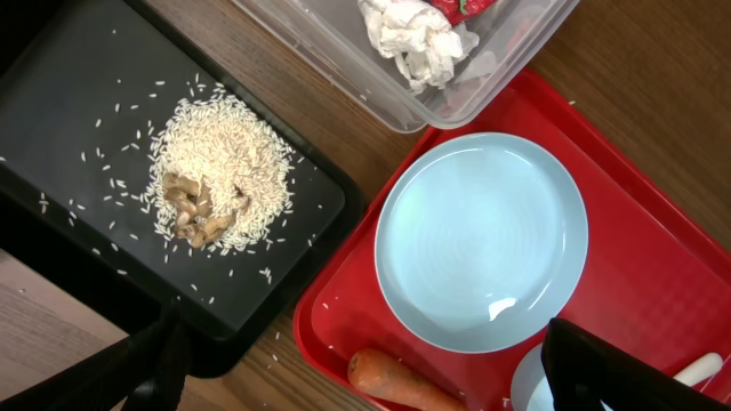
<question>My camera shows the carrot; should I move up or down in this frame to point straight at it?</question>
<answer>down</answer>
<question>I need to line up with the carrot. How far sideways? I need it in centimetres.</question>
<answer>right: 1.2 centimeters</answer>
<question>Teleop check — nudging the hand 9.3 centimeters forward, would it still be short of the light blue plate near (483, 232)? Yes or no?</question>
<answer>yes</answer>
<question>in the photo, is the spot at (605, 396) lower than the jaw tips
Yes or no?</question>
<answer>yes</answer>
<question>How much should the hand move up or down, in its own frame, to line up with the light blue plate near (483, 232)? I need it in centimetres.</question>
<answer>down: 9.0 centimeters</answer>
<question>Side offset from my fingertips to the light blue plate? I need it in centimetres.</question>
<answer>right: 10.3 centimeters</answer>
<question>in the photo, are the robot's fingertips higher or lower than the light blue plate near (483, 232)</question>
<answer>lower</answer>
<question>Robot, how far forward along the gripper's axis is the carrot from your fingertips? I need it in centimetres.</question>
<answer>13.4 centimeters</answer>
